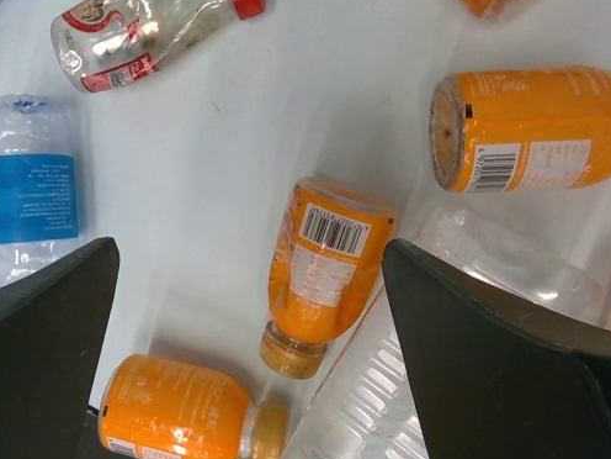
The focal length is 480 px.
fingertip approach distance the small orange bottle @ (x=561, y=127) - 79 millimeters
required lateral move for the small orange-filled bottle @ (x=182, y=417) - left
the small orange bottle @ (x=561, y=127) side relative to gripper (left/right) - right
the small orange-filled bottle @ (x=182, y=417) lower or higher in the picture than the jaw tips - lower
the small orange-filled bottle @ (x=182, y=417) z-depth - 294 millimeters
